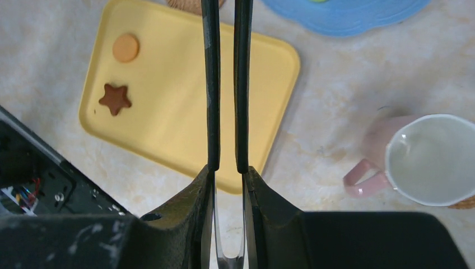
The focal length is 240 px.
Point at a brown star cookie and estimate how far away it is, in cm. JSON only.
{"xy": [114, 99], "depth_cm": 37.1}
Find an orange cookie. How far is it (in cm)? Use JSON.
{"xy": [126, 44], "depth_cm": 36.3}
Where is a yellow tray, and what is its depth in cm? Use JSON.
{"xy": [157, 129], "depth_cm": 37.4}
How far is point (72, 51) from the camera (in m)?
0.402
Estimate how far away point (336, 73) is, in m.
0.325
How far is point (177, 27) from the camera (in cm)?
35.4
